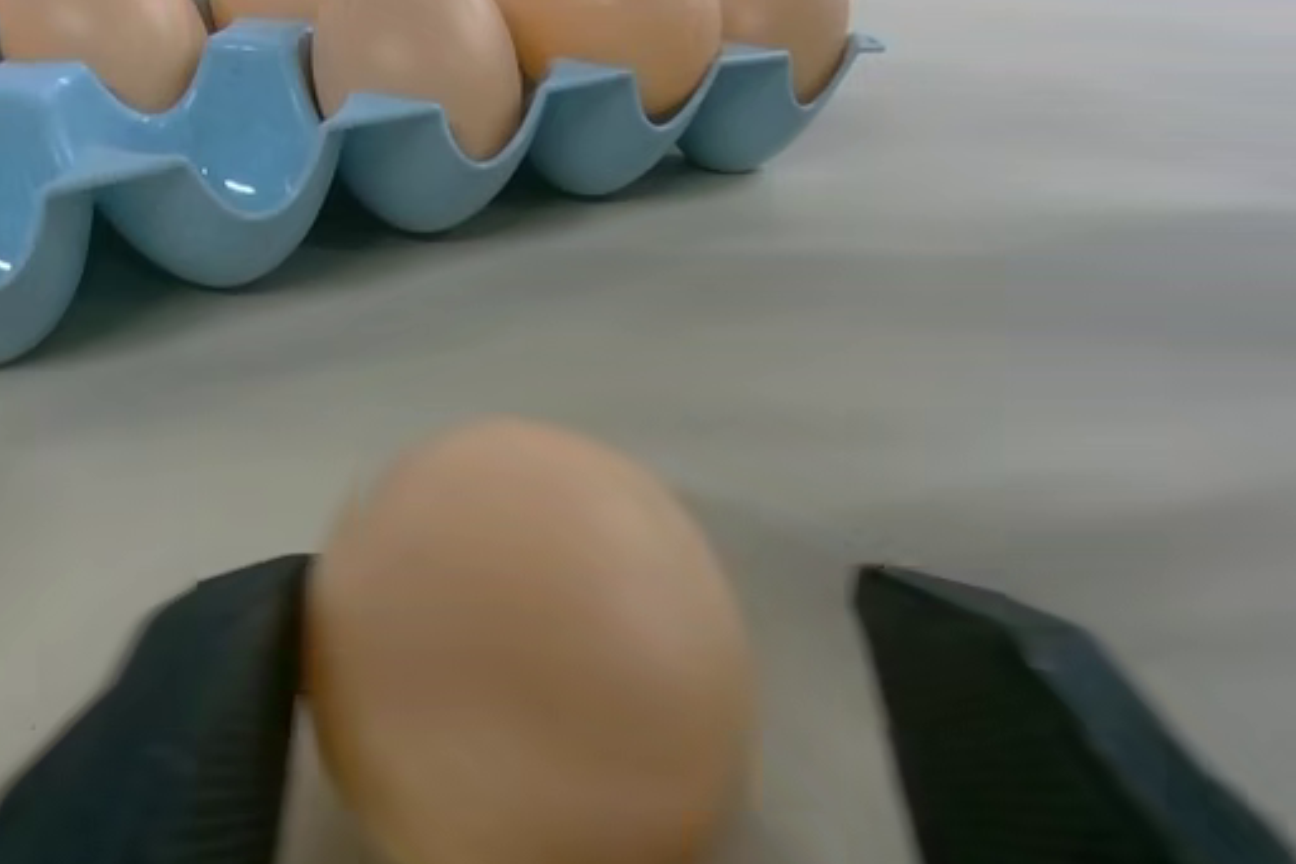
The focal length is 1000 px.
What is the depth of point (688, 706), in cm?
8.6
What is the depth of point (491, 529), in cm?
8.9
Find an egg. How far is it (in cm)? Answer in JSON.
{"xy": [534, 673], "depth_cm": 8.4}
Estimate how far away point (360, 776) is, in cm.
8.9
